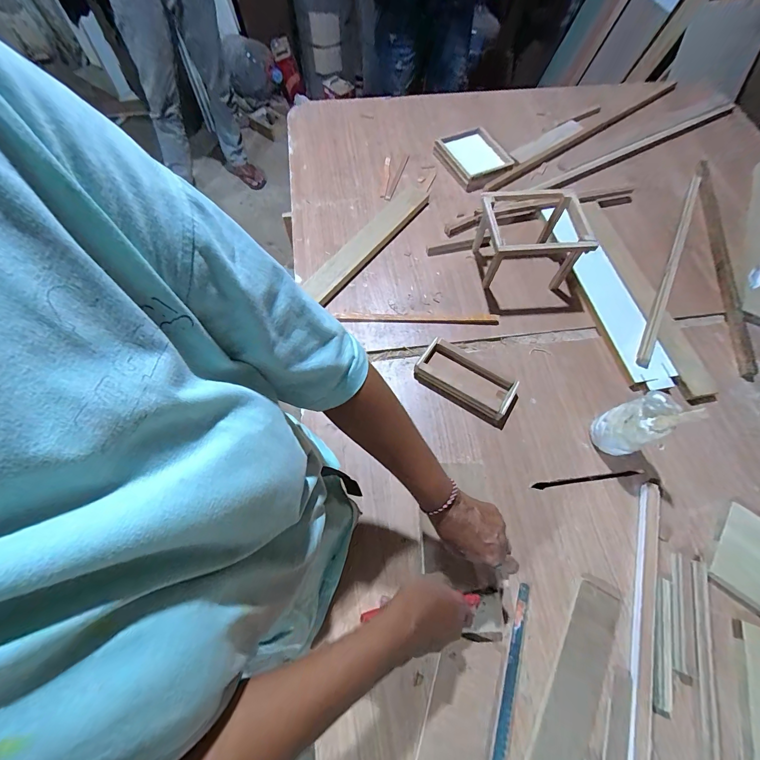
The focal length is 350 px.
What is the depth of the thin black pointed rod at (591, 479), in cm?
53.5
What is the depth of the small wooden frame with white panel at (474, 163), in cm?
82.1
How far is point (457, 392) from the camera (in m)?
0.562
